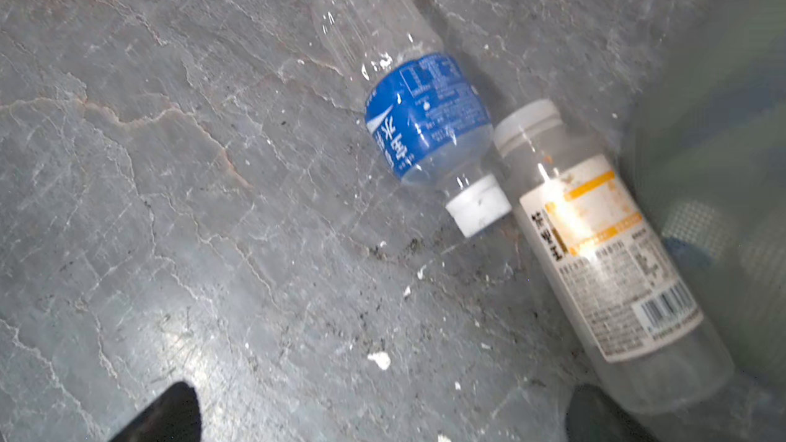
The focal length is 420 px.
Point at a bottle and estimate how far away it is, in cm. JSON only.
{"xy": [657, 352], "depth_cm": 18.5}
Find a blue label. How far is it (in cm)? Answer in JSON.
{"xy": [426, 106], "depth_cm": 21.4}
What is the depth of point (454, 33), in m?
0.30
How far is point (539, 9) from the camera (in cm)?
30.2
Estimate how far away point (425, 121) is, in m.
0.21
